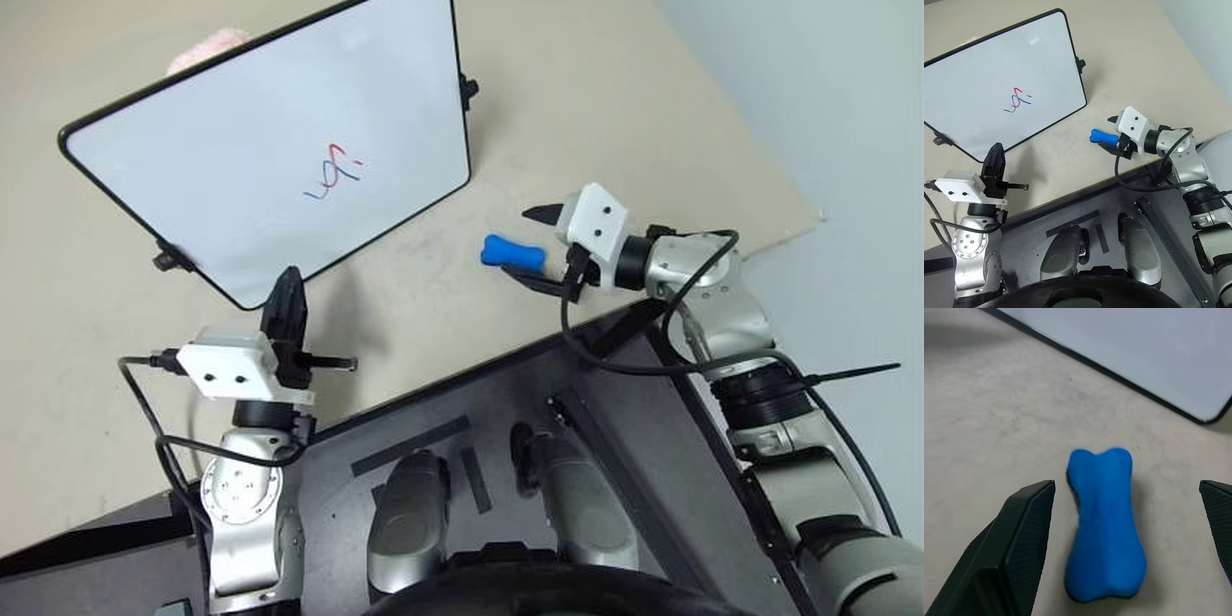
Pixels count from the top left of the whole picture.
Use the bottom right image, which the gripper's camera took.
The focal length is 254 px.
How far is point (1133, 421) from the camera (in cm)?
19.4
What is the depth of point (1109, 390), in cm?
21.0
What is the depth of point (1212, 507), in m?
0.096
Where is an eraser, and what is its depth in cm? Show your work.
Position in the image: (1105, 523)
Edge pixels: (1105, 451), (1105, 596)
Size in the image = 596 − 451 = 145 px
Real size ≈ 7.1 cm
Depth = focal length × real size / size in the image = 254 × 7.1 / 145 = 12.4 cm
